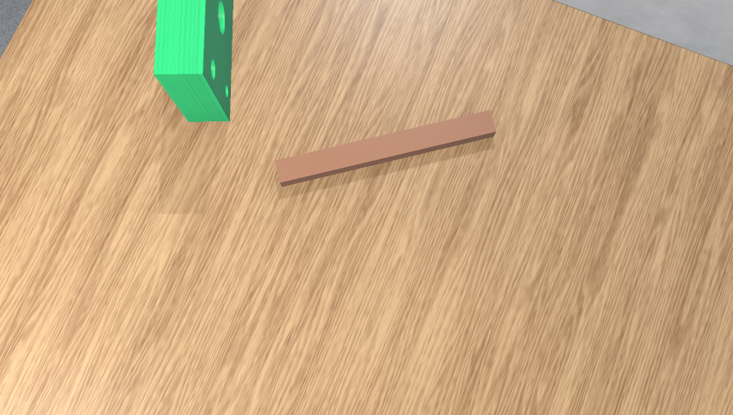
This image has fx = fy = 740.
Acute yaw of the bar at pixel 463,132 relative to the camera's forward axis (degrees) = 78
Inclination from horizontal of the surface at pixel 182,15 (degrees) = 0
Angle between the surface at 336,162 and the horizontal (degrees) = 0
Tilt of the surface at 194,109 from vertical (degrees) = 0
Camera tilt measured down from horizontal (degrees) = 77
